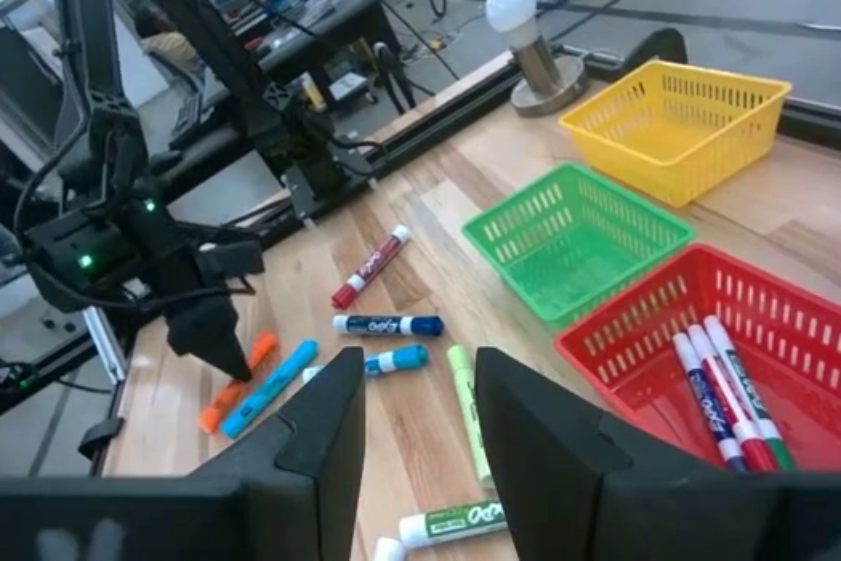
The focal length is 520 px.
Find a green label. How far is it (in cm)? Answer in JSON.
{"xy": [455, 520], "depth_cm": 31.2}
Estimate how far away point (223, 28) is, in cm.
59.6
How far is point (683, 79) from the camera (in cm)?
47.8
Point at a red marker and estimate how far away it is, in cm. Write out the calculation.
Location: (380, 257)
Edge pixels: (334, 307), (406, 229)
Span in pixels = sqrt((406 - 334)**2 + (307 - 229)**2) = 106 px
Actual span ~ 12.2 cm
Depth = focal length * actual span / span in pixels = 520 * 12.2 / 106 = 59.8 cm
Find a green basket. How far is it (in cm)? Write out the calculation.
Location: (577, 234)
Edge pixels: (508, 282), (633, 193)
Span in pixels = sqrt((633 - 508)**2 + (282 - 193)**2) = 153 px
Actual span ~ 12.7 cm
Depth = focal length * actual span / span in pixels = 520 * 12.7 / 153 = 43.2 cm
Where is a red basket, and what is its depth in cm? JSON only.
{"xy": [808, 345], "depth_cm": 27.5}
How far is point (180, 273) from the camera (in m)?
0.470
